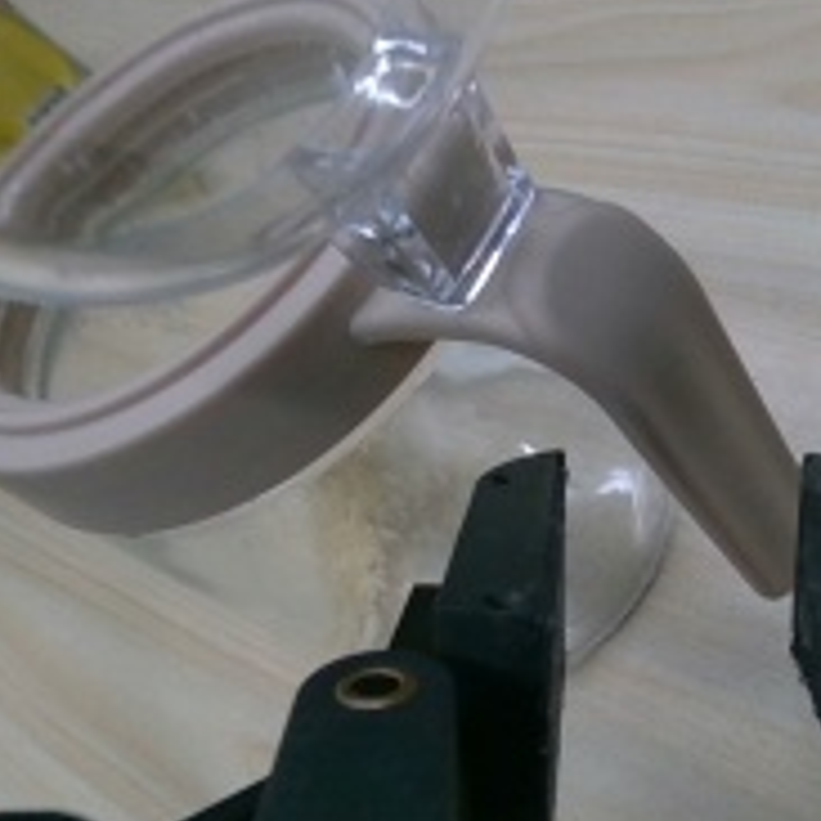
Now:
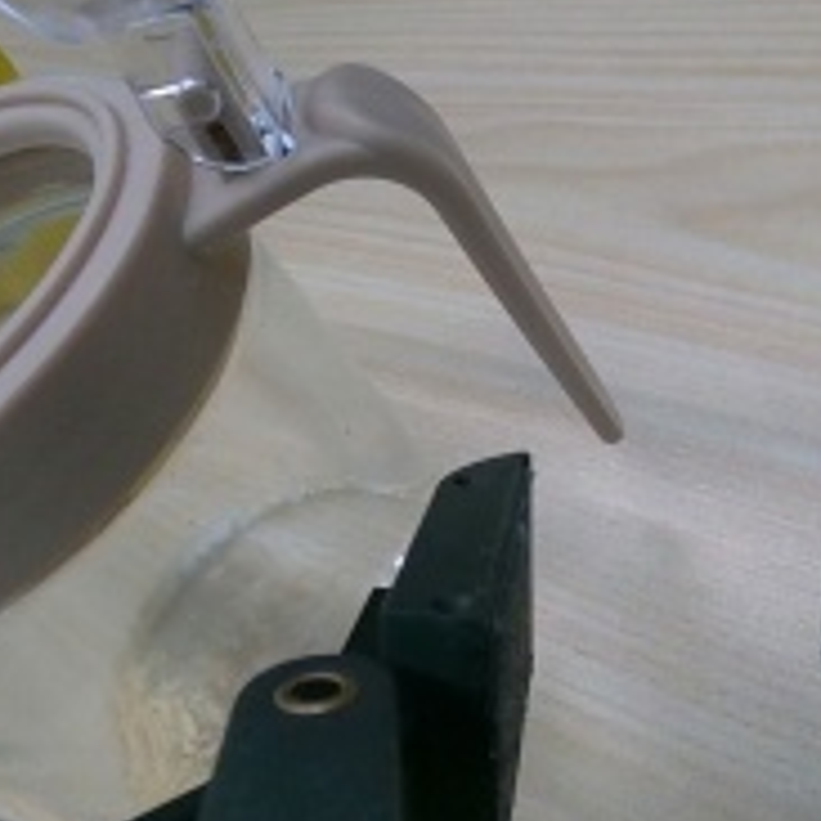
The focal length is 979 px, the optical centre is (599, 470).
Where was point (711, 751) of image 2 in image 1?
out of view
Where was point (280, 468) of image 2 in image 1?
hidden
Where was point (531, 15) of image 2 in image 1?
out of view
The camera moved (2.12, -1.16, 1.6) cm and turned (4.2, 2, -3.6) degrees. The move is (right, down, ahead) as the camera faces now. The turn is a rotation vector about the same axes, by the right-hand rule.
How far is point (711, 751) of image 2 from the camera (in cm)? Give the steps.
In image 1: out of view, so can't triangulate
Depth ≈ 14.5 cm
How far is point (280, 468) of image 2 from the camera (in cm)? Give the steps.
In image 1: hidden, so can't triangulate
Depth ≈ 21.0 cm
